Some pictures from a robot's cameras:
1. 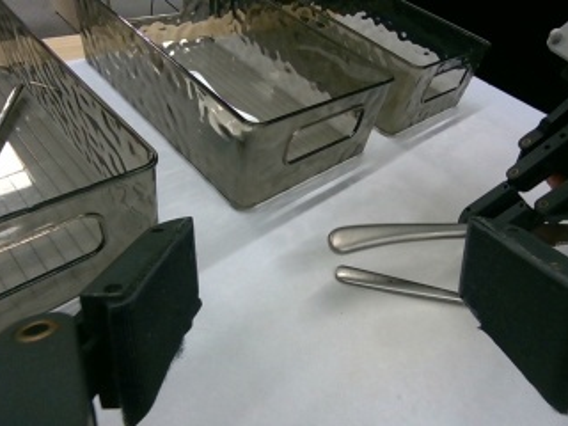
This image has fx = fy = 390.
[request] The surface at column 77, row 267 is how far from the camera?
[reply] The depth is 20.0 centimeters.
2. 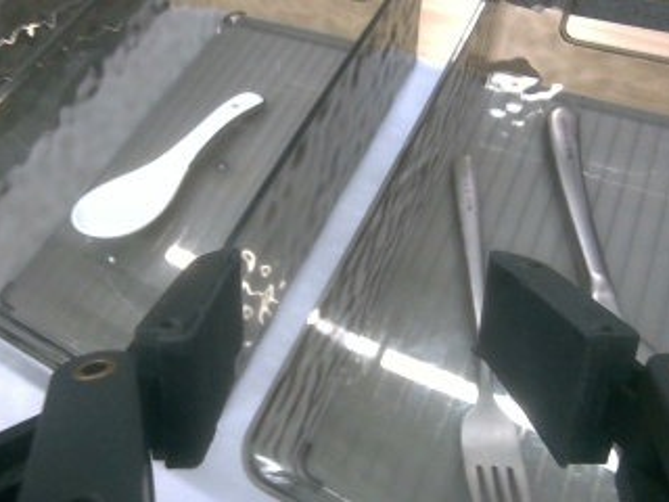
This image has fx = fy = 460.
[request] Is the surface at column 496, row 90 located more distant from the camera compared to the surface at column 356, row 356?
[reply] yes
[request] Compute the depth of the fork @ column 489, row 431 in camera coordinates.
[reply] About 19.0 centimeters from the camera.
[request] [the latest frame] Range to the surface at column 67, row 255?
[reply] 25.5 centimeters or so.
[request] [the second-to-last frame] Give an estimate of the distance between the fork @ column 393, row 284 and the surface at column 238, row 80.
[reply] approx 27.4 centimeters
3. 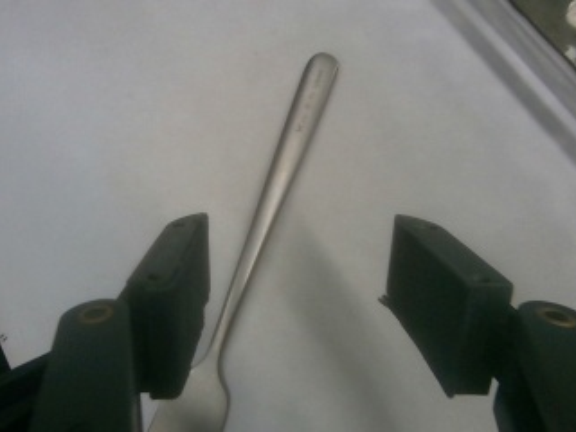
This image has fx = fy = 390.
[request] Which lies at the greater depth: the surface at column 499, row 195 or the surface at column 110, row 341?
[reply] The surface at column 499, row 195 is farther.
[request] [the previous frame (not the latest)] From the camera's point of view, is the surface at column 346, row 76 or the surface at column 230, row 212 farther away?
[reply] The surface at column 230, row 212 is the farther one.
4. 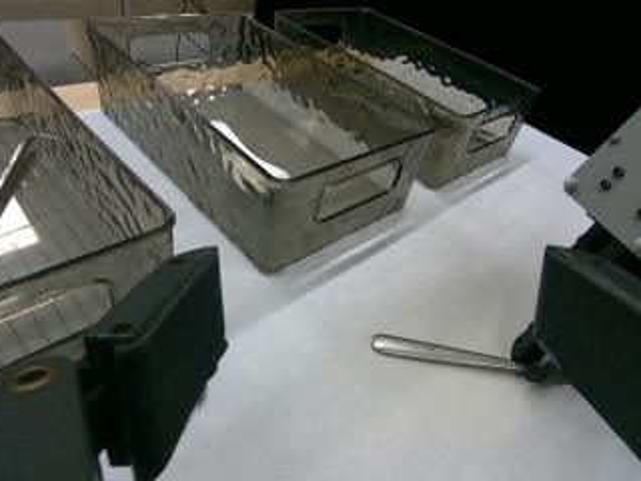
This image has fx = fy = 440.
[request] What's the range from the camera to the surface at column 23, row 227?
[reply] Its depth is about 28.4 centimeters.
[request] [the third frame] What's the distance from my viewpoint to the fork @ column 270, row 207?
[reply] Maybe 15.1 centimeters.
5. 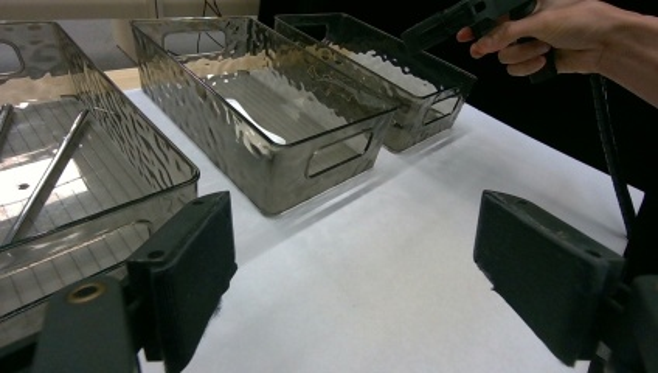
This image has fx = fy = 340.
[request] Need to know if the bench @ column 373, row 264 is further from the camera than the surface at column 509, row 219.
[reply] yes
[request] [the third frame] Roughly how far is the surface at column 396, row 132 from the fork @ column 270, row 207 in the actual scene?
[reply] Around 5.9 centimeters.
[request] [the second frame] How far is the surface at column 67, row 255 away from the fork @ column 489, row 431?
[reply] Around 23.8 centimeters.
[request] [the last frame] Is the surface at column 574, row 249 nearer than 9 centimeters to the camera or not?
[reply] yes
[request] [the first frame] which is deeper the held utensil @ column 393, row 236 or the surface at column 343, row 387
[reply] That would be the held utensil @ column 393, row 236.
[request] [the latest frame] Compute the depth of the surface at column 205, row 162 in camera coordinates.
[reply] It's about 32.6 centimeters away.
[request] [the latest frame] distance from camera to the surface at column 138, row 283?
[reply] It's roughly 6.6 centimeters from the lens.
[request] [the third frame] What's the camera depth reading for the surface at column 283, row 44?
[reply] Approximately 16.7 centimeters.
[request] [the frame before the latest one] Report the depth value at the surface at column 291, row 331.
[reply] Close to 26.0 centimeters.
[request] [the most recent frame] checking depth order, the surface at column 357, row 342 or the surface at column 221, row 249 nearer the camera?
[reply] The surface at column 221, row 249, I think.
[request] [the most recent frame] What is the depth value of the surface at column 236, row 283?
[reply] Approximately 23.8 centimeters.
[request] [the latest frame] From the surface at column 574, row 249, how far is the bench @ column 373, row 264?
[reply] About 21.2 centimeters, straight-line.
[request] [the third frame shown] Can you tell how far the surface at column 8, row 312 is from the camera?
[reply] Maybe 14.2 centimeters.
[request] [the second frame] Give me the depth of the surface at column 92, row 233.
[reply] 23.0 centimeters from the camera.
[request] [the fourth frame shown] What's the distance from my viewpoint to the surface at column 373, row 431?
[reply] 22.1 centimeters from the camera.
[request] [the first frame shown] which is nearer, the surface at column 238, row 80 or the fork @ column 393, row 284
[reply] The fork @ column 393, row 284.
